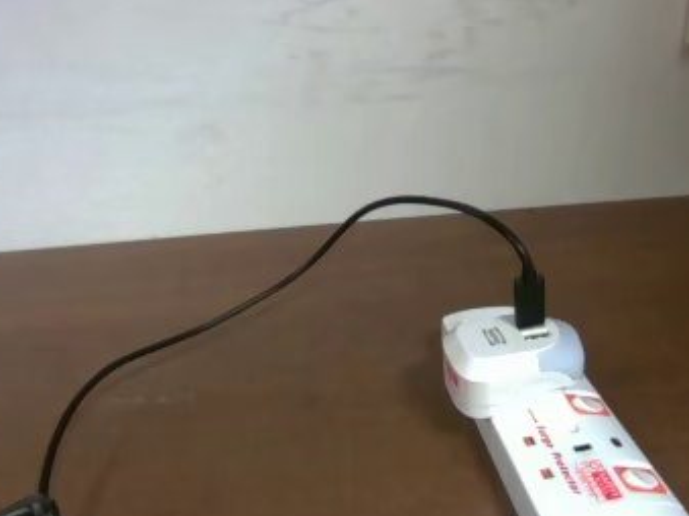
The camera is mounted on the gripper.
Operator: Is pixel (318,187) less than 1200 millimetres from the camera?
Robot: Yep.
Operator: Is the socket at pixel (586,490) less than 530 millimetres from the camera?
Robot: Yep.
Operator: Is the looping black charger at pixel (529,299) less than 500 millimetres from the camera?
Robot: Yep.
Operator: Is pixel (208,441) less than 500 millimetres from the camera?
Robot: Yep.
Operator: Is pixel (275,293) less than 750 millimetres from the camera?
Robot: Yep.
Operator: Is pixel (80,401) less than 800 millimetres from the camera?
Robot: Yep.
